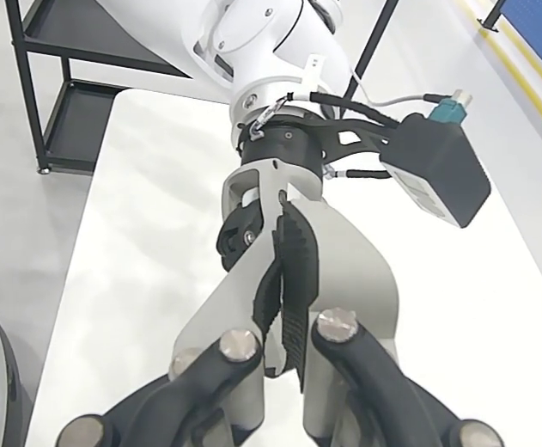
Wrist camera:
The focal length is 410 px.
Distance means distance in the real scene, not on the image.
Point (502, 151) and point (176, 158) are 1.229 metres apart.
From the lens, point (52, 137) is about 0.928 metres away.
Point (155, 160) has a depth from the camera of 0.471 metres.
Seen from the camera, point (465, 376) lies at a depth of 0.427 metres.
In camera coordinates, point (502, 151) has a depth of 1.327 metres.
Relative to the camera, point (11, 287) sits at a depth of 0.777 metres.
